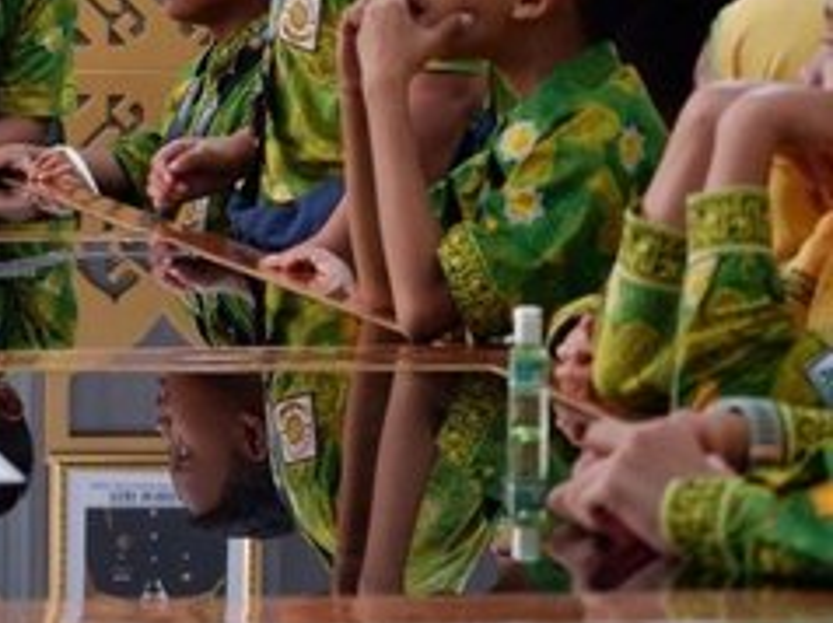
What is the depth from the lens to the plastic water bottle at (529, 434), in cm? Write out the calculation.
Edge pixels: (528, 304), (526, 564)
True span across the line of sight ≈ 15.6 cm
Span in pixels = √((528 - 526)² + (564 - 304)²) = 260 px
Focal length ≈ 4840 px
Distance from the camera = focal length · true span / span in pixels = 4840 · 15.6 / 260 = 290.4 cm
